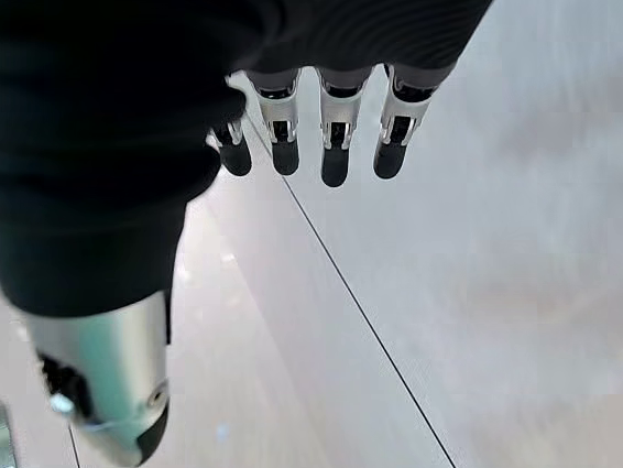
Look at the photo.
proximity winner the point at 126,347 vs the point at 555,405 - the point at 126,347
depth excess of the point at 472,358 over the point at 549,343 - 77 millimeters
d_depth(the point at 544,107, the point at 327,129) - 89 millimeters
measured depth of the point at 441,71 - 85 millimeters
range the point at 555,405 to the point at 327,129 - 307 millimeters
